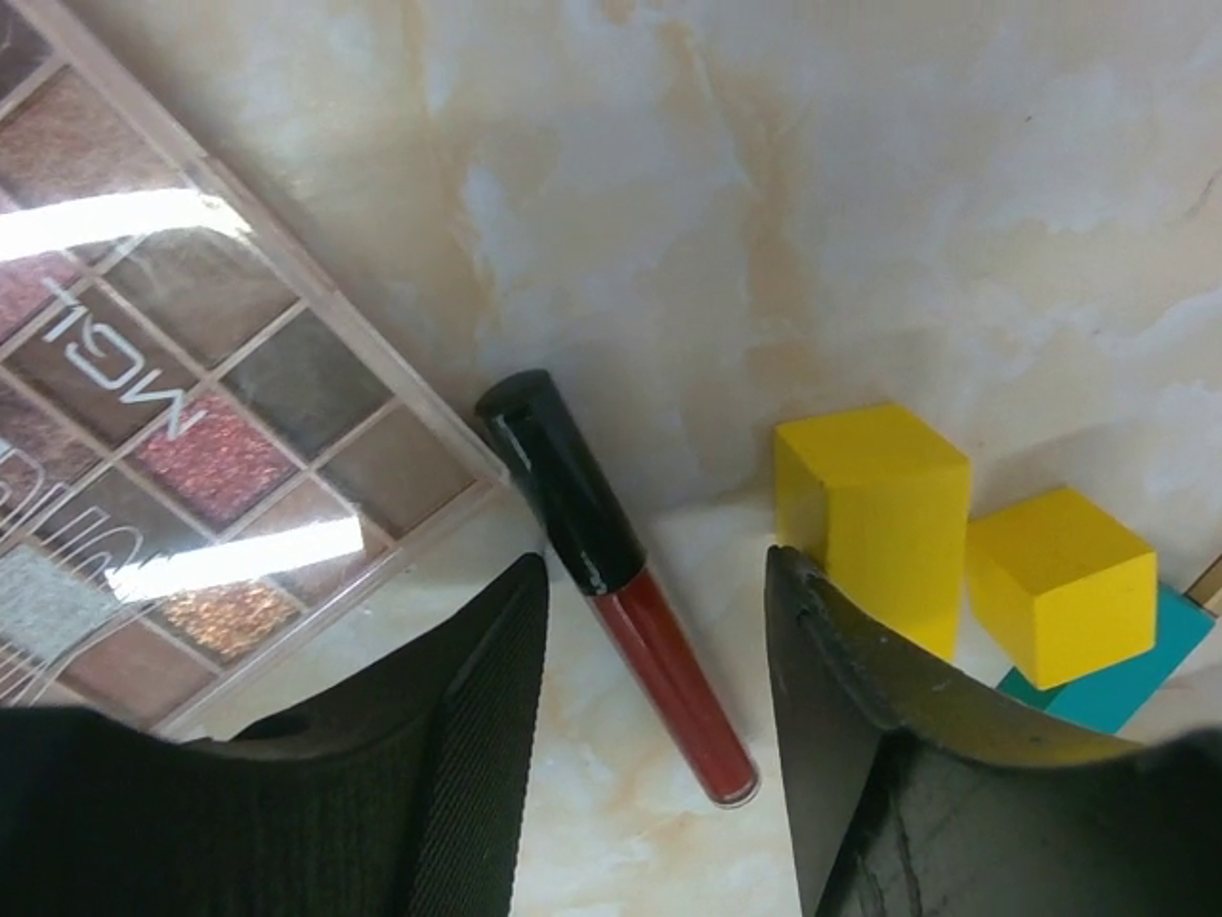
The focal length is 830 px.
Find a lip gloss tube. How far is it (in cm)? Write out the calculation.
Location: (619, 581)
Edges: (594, 607), (651, 575)
Span in the image = sqrt((651 - 594)^2 + (607 - 575)^2) = 65 px
Real span ≈ 1.1 cm
Depth = focal length * real span / span in the image = 830 * 1.1 / 65 = 14.0 cm
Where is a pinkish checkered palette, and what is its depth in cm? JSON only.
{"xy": [62, 363], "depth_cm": 11.3}
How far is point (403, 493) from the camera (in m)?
0.138
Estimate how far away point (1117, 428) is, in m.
0.165
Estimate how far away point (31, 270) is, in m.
0.107
